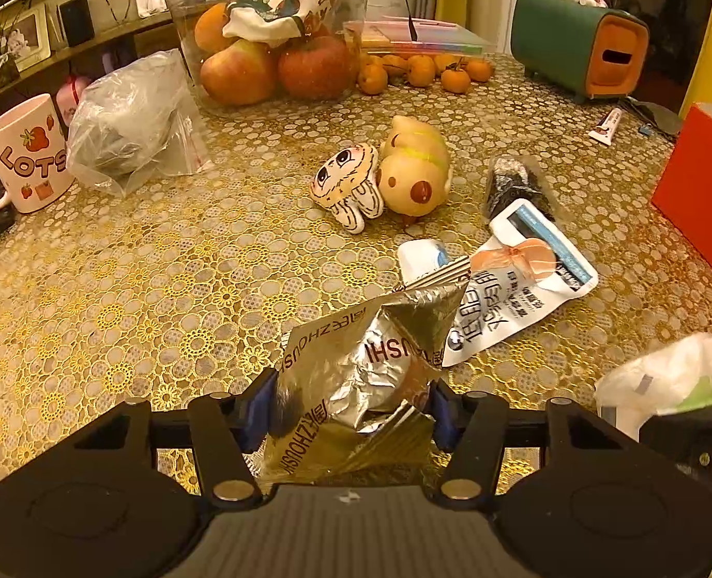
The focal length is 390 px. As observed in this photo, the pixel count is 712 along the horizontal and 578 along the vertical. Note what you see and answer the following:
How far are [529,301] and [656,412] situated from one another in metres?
0.10

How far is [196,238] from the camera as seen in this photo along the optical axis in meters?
0.24

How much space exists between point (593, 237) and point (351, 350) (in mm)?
229

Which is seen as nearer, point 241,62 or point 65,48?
point 241,62

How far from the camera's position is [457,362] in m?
0.18

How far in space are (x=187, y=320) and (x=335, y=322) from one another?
0.381 ft

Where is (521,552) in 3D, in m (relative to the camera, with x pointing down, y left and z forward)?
(0.038, -0.024, 0.043)

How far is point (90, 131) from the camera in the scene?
0.776ft

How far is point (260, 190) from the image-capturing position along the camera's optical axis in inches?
10.93

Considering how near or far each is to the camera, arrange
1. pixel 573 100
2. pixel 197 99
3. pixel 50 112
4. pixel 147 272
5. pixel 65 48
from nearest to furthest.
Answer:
1. pixel 147 272
2. pixel 50 112
3. pixel 197 99
4. pixel 573 100
5. pixel 65 48

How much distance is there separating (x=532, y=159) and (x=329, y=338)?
0.29 m

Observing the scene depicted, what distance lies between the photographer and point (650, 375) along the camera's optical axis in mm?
130

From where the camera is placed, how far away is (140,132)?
0.26 meters

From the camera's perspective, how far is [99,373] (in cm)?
17.7

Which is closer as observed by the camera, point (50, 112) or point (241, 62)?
point (50, 112)

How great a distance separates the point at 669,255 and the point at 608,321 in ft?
0.39

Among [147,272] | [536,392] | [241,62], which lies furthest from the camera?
[241,62]

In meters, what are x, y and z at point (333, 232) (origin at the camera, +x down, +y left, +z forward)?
(-0.036, 0.015, 0.246)

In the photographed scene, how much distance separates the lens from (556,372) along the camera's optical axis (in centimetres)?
18.0

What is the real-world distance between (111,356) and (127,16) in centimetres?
176.1

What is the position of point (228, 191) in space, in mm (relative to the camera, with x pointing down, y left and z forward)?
(-74, 97, 278)

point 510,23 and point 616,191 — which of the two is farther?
point 510,23

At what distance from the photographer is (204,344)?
0.19m
